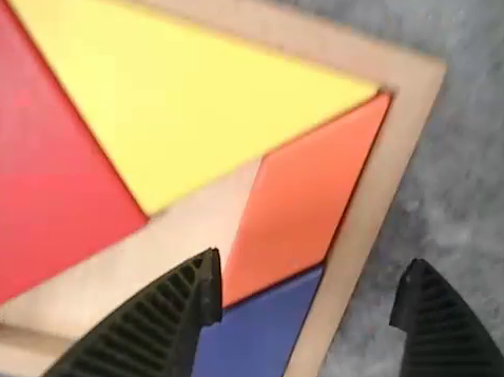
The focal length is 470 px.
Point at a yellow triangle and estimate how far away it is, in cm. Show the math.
Position in the image: (176, 116)
Edge pixels: (129, 187), (185, 21)
Size in the image = sqrt((185 - 129)^2 + (187 - 21)^2) = 175 px
True size: about 4.6 cm
Distance from the camera = focal length * true size / size in the image = 470 * 4.6 / 175 = 12.4 cm
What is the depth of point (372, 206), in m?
0.132
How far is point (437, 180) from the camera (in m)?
0.139
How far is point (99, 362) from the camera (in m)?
0.087
